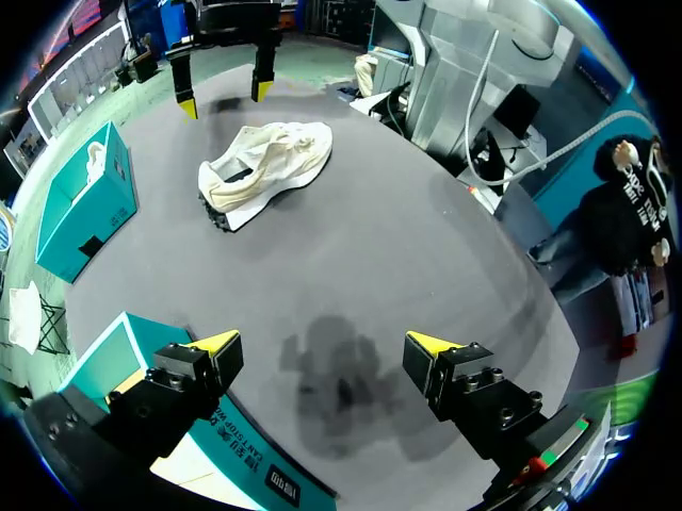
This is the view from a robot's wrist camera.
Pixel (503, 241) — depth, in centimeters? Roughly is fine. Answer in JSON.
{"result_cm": 40}
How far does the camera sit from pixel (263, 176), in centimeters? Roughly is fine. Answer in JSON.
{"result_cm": 32}
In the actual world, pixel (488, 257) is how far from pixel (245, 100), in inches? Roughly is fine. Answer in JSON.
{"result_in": 31}
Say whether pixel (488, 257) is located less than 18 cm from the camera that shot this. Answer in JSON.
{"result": false}
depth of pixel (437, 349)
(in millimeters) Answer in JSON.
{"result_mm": 85}
